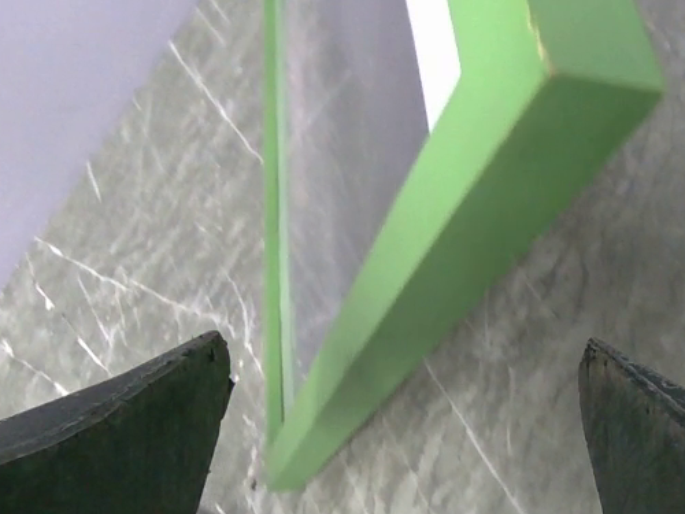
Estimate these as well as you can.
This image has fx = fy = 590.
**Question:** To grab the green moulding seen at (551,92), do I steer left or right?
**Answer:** right

